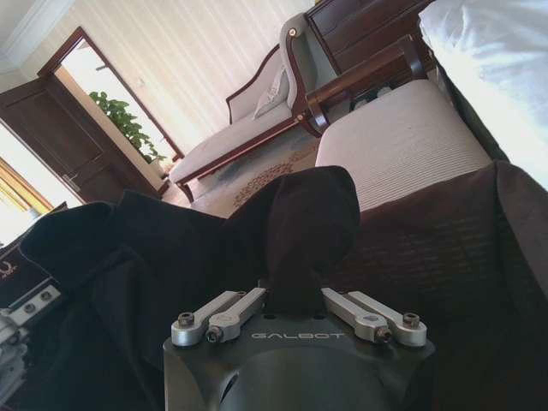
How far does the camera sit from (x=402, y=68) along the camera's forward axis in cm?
240.1

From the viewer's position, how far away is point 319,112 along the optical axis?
1501 millimetres

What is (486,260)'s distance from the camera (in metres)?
0.342

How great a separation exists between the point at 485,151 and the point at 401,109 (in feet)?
1.461

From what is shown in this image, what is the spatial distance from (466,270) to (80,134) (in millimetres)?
4597

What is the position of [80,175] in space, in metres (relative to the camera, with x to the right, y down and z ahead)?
(-2.203, -0.392, 3.884)

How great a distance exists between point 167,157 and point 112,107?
41.43 inches

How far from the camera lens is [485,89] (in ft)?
1.777

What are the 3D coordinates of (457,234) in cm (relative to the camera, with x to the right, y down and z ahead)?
(19.2, 2.6, 34.2)

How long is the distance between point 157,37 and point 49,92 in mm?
1596

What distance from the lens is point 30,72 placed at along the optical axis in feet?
12.957

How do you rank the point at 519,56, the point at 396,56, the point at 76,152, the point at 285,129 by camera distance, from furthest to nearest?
the point at 76,152
the point at 285,129
the point at 396,56
the point at 519,56

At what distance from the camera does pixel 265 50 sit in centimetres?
328.7

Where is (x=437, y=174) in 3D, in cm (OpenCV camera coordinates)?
(37.6, -7.7, 75.0)

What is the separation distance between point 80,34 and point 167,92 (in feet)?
3.526

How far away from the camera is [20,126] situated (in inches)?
139.07

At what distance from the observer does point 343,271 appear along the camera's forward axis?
40.3 cm

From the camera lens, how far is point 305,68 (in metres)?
2.765

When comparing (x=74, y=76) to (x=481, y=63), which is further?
(x=74, y=76)

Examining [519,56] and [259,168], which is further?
[259,168]

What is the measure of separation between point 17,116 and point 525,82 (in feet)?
14.497

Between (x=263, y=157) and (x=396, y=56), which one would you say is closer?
(x=396, y=56)

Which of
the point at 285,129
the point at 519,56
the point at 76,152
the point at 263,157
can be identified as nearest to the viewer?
the point at 519,56
